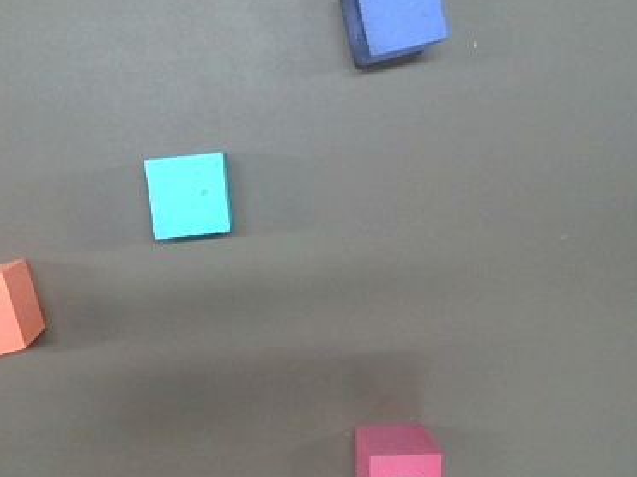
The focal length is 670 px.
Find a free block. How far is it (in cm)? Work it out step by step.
Location: (390, 452)
Edges: (357, 474), (440, 474)
Span in the image = 440 − 357 = 83 px
True span ≈ 6.6 cm
Distance from the camera = focal length × true span ÷ span in the image = 670 × 6.6 ÷ 83 = 53.3 cm
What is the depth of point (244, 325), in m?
0.572
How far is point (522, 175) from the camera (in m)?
0.558
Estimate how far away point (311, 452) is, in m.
0.591
